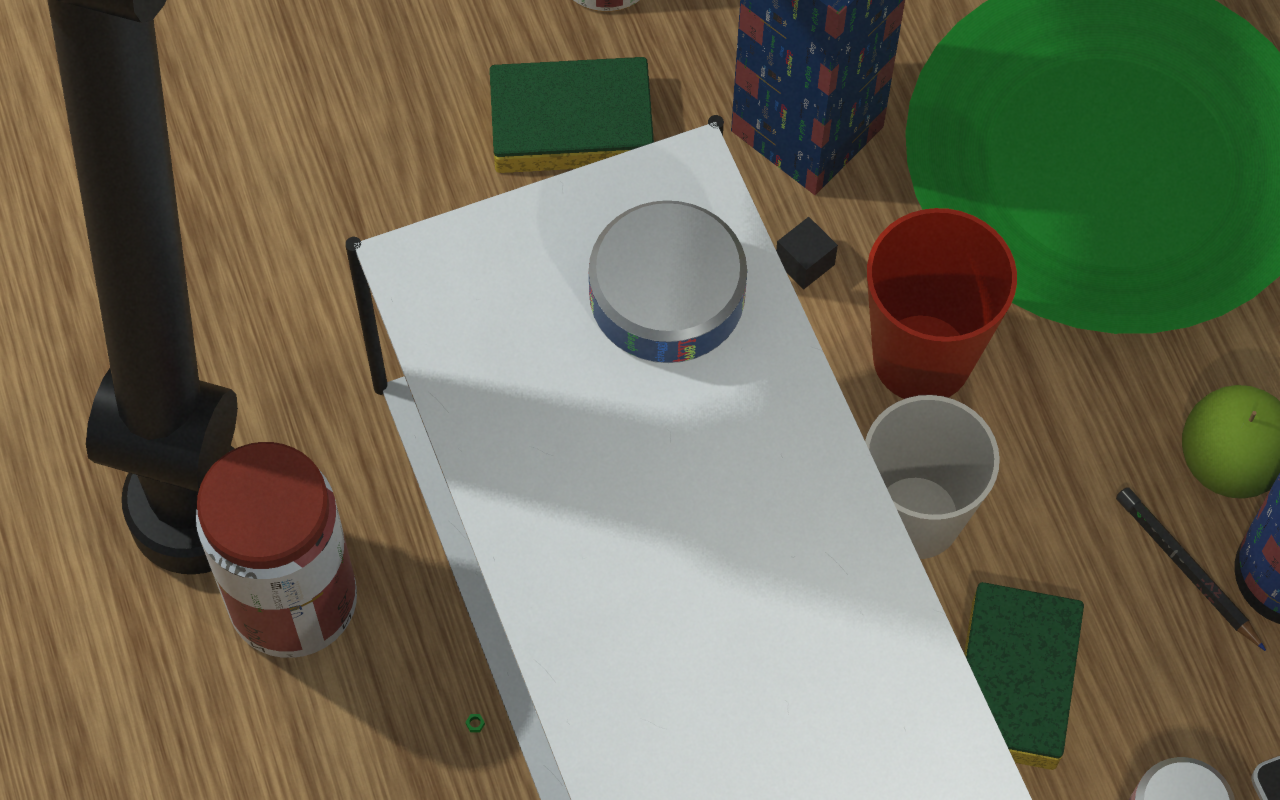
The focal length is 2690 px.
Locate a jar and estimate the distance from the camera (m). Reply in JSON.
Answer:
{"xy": [276, 549], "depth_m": 1.442}

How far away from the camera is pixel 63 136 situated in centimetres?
172.6

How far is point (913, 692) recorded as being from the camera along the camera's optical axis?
1375mm

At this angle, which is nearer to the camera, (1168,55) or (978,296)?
(978,296)

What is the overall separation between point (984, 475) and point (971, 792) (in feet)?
0.84

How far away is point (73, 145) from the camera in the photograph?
1.29 m

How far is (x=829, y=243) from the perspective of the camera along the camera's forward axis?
1.67 meters

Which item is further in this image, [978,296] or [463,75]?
[463,75]

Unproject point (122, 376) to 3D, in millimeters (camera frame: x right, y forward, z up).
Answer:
(-274, 1427, 12)

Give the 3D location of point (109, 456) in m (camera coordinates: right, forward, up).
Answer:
(-0.292, 1.482, -0.031)

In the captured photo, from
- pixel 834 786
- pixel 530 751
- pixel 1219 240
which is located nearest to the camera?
pixel 834 786

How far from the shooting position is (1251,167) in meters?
1.71

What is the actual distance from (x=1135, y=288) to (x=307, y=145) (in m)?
0.53

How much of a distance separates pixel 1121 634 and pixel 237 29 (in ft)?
2.26

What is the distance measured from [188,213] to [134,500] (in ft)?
0.70

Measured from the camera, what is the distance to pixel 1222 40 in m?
1.74

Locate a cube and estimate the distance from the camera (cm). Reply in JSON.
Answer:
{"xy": [806, 252], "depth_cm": 166.3}

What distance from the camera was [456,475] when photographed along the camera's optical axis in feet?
4.67

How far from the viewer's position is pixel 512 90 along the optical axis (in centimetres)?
171.1
